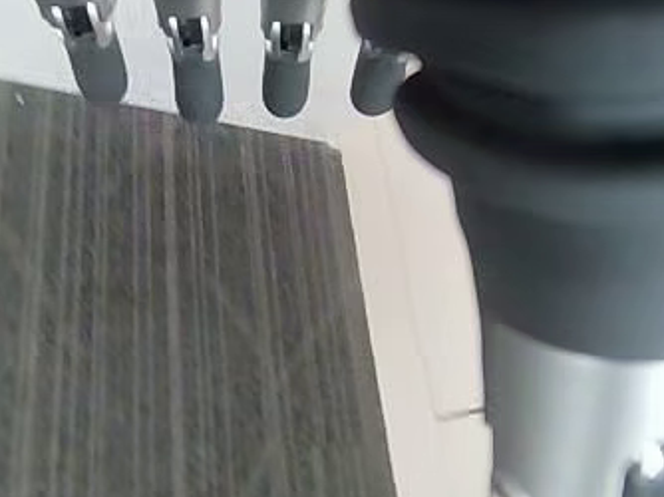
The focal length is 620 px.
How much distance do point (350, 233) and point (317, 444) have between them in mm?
288

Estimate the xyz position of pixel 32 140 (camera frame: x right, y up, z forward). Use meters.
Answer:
(-0.345, 0.124, 0.687)

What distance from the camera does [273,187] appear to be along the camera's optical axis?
2.710 ft

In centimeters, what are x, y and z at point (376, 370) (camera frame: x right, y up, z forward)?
(5.5, -15.7, 79.6)

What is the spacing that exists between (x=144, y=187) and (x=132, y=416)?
269 mm

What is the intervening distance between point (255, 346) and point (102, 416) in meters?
0.187

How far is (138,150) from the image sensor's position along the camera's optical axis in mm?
747

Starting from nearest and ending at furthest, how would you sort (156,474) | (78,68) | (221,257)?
(78,68), (156,474), (221,257)

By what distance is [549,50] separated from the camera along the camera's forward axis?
0.044 metres

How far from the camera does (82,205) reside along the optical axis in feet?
2.252

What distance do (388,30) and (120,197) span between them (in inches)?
27.74

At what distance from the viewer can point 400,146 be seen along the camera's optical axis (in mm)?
796

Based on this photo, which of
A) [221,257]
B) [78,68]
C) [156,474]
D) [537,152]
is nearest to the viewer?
[537,152]

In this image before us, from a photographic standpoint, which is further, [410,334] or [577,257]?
[410,334]

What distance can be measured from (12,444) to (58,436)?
41 millimetres

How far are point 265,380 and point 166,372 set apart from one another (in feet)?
0.382

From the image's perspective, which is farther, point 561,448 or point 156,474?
point 156,474

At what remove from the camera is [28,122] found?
691mm

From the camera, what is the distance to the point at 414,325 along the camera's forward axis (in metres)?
0.743

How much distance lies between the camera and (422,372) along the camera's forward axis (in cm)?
72.4

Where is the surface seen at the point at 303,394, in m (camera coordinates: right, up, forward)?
(-0.036, -0.173, 0.732)

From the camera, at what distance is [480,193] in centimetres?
5.3

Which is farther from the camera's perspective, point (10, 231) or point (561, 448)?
point (10, 231)
